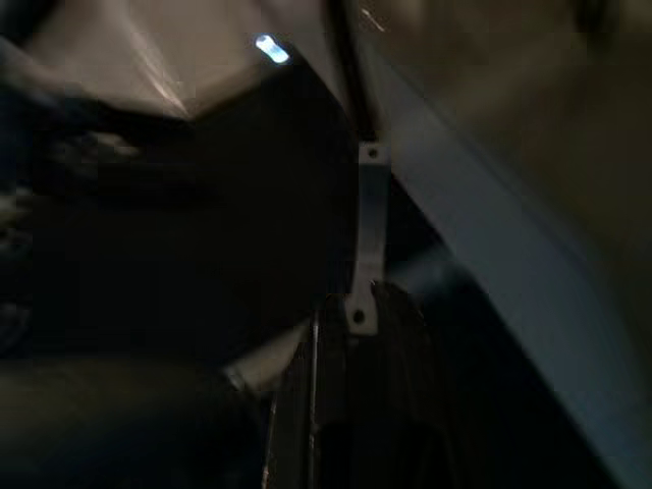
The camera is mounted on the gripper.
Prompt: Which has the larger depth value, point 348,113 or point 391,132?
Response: point 391,132

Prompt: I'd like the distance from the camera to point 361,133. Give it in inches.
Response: 34.8

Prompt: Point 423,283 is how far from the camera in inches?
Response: 32.0

